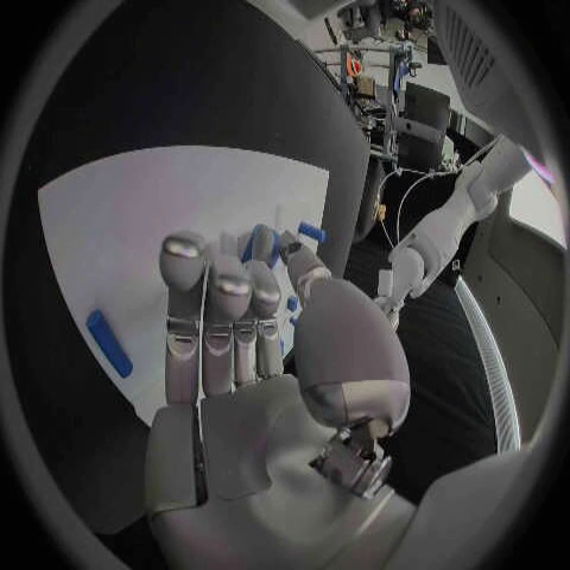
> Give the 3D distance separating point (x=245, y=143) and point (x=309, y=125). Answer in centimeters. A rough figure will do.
12 cm
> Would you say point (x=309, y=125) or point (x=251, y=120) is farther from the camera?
point (x=309, y=125)
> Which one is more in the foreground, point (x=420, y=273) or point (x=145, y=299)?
point (x=145, y=299)
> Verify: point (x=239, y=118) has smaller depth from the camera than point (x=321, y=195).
yes
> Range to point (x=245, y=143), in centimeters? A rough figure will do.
13 cm
